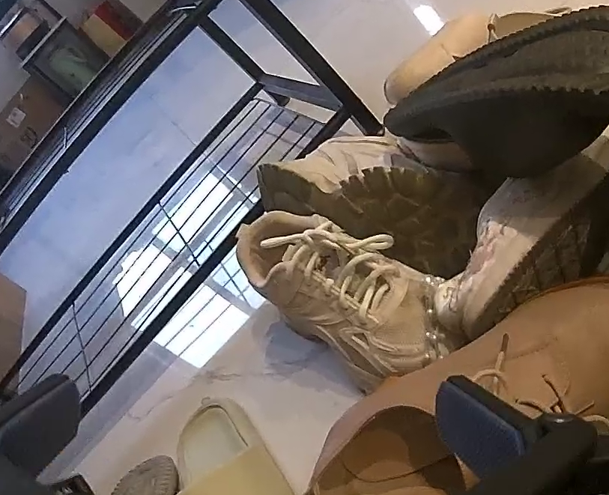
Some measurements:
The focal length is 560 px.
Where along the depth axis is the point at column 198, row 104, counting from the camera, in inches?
The point at column 198, row 104 sits about 50 in away.
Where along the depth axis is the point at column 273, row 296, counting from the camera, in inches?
The point at column 273, row 296 sits about 18 in away.
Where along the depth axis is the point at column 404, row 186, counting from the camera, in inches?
The point at column 404, row 186 sits about 17 in away.
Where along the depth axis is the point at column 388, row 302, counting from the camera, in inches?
The point at column 388, row 302 sits about 16 in away.
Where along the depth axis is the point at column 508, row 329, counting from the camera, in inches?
The point at column 508, row 329 sits about 12 in away.
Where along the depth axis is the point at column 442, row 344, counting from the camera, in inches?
The point at column 442, row 344 sits about 14 in away.
